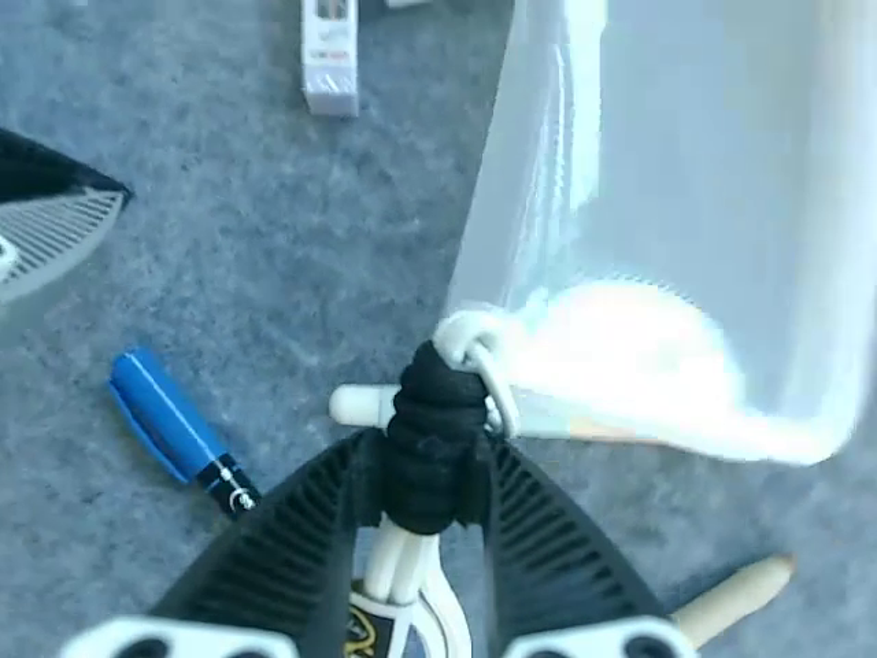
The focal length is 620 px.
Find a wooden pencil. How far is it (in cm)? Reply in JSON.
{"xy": [726, 596], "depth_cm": 18.7}
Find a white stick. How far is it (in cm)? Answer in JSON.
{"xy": [359, 403], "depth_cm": 18.2}
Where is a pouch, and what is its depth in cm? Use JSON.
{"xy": [672, 206], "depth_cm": 20.7}
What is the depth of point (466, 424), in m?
0.121
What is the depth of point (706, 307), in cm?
20.3
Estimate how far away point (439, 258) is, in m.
0.198
